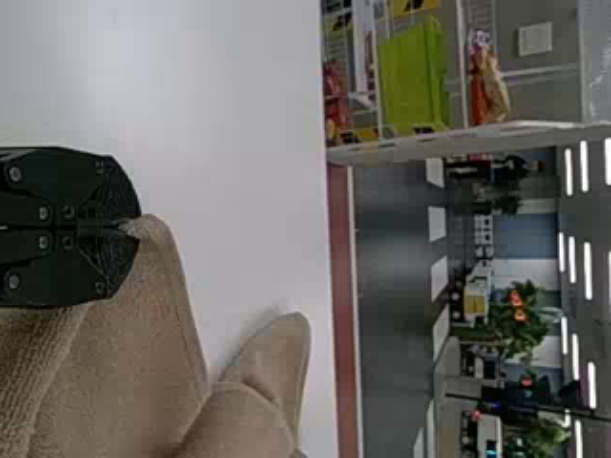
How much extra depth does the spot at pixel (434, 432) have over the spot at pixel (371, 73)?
4.21 m
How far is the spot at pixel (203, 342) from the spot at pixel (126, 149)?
0.16 m
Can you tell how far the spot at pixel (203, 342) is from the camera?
0.34 m
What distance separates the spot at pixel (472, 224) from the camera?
10.50 m
